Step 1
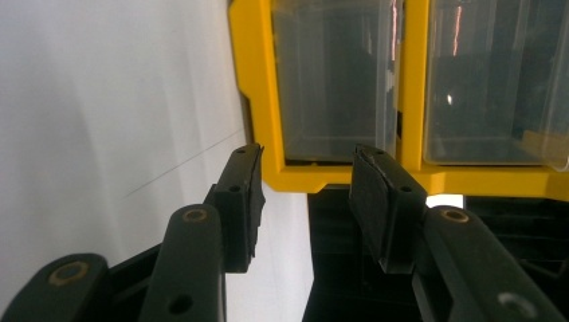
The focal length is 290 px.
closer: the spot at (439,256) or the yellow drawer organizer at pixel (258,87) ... spot at (439,256)
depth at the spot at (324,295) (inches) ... 46.9
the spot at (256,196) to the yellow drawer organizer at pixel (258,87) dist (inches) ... 4.7
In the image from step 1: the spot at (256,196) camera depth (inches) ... 3.6
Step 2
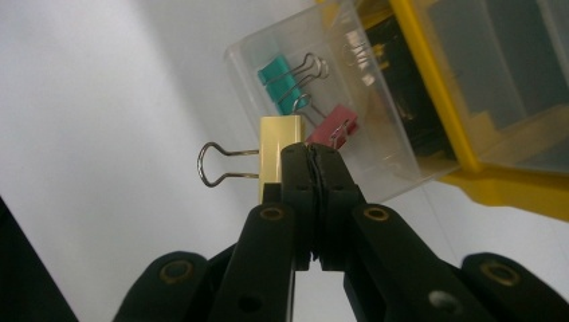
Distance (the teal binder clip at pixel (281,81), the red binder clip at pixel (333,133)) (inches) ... 2.2
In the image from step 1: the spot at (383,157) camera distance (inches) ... 3.9
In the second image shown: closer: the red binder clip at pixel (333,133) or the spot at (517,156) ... spot at (517,156)
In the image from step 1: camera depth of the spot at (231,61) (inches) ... 7.6
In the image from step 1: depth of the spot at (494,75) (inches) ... 6.6
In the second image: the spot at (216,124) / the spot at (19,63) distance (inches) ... 6.9
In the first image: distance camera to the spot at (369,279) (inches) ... 47.3
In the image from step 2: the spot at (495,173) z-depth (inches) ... 5.5
